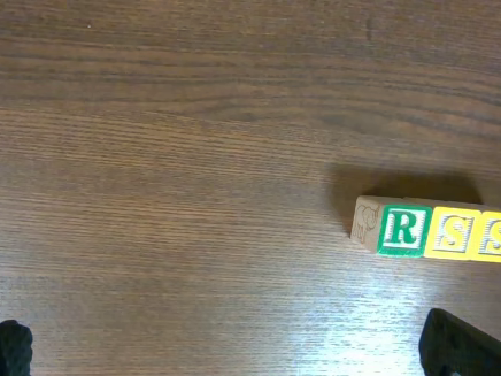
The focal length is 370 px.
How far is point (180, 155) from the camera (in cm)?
21.8
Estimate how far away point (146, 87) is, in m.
0.208
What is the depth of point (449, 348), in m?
0.081
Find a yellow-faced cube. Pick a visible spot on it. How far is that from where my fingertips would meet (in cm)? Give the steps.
Where the fingertips would meet: at (210, 339), depth ≈ 9.5 cm
Yellow-faced cube: at (455, 222), depth ≈ 21.2 cm
Forward = object depth − fingertip depth = 21.2 − 9.5 = 11.7 cm
Right of the fingertips ≈ 13.9 cm
Down from the fingertips ≈ -2.5 cm
Straight-line distance = √(forward² + right² + down²) = √(11.7² + 13.9² + (-2.5)²) = 18.3 cm
